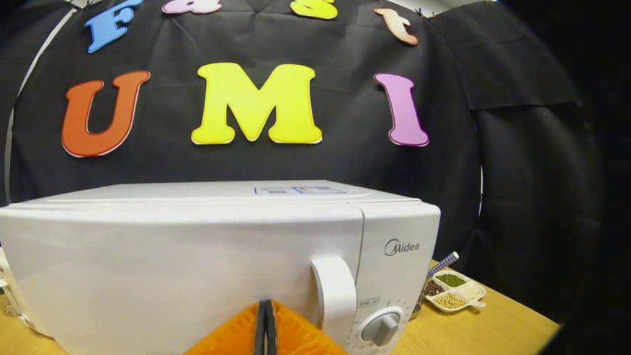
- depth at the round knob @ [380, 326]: 140 mm
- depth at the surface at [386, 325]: 136 mm
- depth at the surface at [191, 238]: 108 mm
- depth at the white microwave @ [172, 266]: 104 mm
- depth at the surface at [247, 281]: 118 mm
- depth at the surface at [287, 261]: 126 mm
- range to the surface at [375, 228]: 143 mm
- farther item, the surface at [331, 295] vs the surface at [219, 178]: The surface at [219, 178]
